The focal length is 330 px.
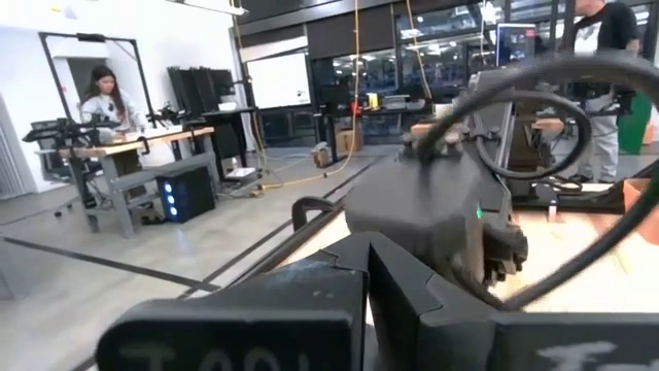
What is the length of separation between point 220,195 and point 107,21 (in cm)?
252.8

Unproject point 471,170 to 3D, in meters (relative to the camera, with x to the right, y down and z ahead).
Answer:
(0.077, -0.010, 0.186)

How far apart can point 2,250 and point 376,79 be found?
420.3cm

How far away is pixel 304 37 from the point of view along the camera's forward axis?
479.0cm

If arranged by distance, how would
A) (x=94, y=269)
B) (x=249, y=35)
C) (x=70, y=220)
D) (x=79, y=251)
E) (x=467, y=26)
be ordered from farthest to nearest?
1. (x=249, y=35)
2. (x=467, y=26)
3. (x=70, y=220)
4. (x=79, y=251)
5. (x=94, y=269)

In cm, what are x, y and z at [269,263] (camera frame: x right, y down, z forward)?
(-10.5, 12.3, 54.9)

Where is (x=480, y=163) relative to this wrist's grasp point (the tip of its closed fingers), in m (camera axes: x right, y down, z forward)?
(0.122, -0.042, 0.188)

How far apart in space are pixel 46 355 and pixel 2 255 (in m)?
1.155

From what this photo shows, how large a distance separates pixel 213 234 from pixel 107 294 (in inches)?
37.27

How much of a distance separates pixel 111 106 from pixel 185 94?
1003mm

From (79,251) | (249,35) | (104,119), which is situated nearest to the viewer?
(79,251)

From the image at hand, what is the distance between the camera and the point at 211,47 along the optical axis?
4960 mm

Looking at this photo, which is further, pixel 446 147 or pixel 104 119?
pixel 104 119

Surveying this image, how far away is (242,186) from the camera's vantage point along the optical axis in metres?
4.159

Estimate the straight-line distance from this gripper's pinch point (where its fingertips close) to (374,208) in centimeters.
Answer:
7.1

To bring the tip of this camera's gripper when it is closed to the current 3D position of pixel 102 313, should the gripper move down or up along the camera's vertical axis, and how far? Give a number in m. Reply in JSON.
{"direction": "down", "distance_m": 0.707}

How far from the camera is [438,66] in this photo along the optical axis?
4386 mm

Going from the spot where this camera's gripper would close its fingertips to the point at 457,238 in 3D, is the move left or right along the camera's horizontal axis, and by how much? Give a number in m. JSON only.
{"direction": "right", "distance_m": 0.049}

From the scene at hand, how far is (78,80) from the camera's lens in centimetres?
387.4

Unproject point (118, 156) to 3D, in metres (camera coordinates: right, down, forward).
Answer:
(-2.019, -0.308, 3.121)

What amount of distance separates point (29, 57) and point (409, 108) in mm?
4504

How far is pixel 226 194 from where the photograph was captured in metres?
3.976

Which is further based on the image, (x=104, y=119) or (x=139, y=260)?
(x=104, y=119)

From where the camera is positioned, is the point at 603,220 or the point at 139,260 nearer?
the point at 603,220

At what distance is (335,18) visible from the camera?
15.079 feet

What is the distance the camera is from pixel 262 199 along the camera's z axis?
12.434ft

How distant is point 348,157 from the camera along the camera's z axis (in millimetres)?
5190
